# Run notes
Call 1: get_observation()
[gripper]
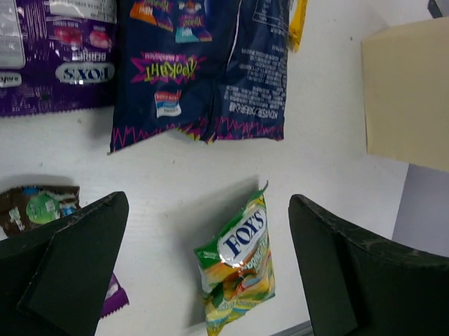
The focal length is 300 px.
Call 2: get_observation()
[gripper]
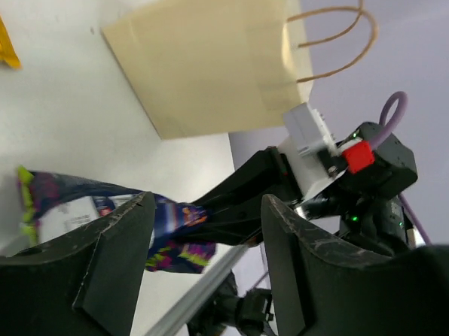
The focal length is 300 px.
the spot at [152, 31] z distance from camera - 0.409 metres
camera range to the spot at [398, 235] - 0.316 metres
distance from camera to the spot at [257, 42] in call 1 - 0.270 metres
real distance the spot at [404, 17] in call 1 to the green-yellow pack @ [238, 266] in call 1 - 0.587 metres
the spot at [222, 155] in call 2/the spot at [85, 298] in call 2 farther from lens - The spot at [222, 155] in call 2
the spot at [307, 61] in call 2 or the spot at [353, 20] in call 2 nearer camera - The spot at [307, 61] in call 2
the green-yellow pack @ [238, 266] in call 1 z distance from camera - 0.307 metres
